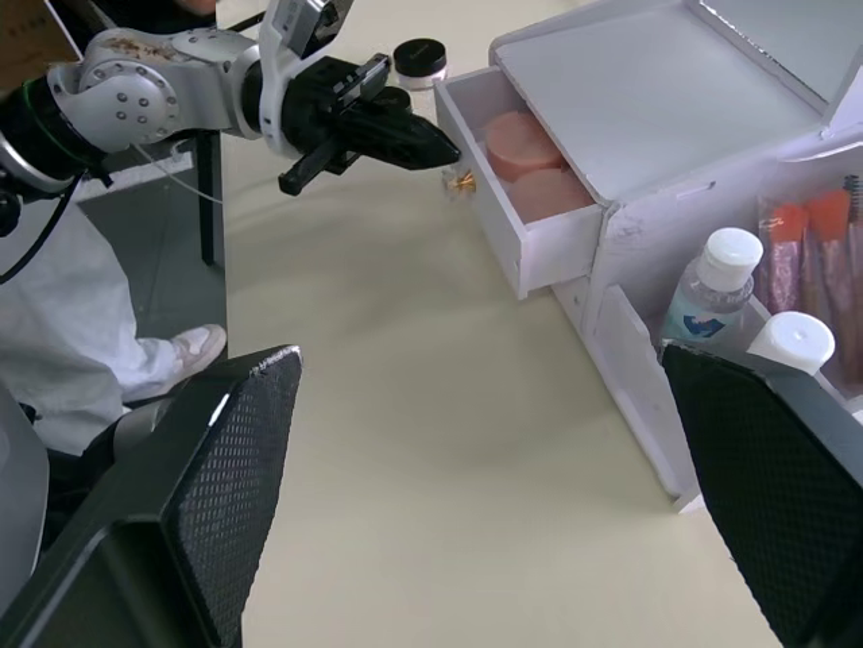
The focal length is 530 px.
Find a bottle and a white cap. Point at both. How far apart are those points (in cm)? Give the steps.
Bottle: pixel (715, 289), depth ≈ 25.4 cm
White cap: pixel (732, 253), depth ≈ 24.5 cm
Offset across the image ≈ 1.7 cm
Depth offset = 25.4 - 24.5 = 0.9 cm
Straight-line distance = sqrt(offset across the image^2 + depth offset^2) = sqrt(1.7^2 + 0.9^2) = 1.9 cm
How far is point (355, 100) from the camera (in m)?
0.332
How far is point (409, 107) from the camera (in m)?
0.347
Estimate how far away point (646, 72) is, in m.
0.323
